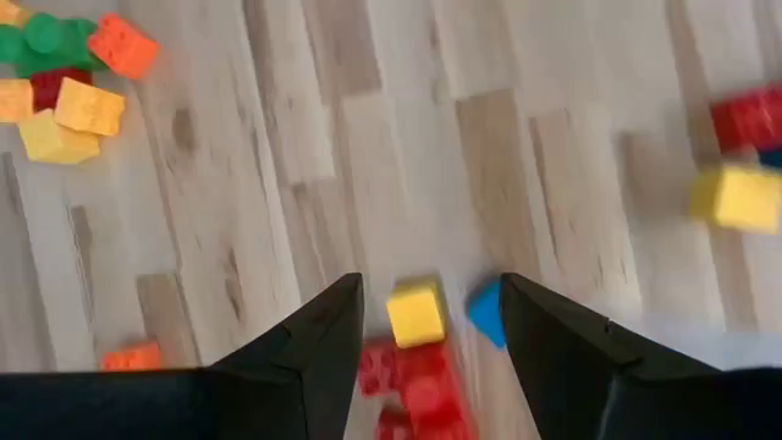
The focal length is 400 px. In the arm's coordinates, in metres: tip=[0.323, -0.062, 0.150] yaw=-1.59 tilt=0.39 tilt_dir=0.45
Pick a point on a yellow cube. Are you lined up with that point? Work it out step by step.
Yellow cube: pixel (416, 314)
Where the gripper would land: (458, 245)
Error right in the picture ~ -0.024 m
Error up in the picture ~ -0.040 m
Picture right, in the arm's axes = (cos(yaw), sin(yaw)) = (cos(-1.59), sin(-1.59)) = (-0.019, -1.000)
Picture up, in the arm's axes = (-sin(yaw), cos(yaw)) = (1.000, -0.019)
Move = error right * picture right + error up * picture up = -0.024 * (-0.019, -1.000) + (-0.040) * (1.000, -0.019) = (-0.040, 0.025) m
Target = tip + move = (0.323, -0.062) + (-0.040, 0.025) = (0.283, -0.037) m
Length of the move = sqrt((-0.040)**2 + 0.025**2) = 0.047 m
Lined up (within 0.02 m)? 0.047 >= 0.02, so no
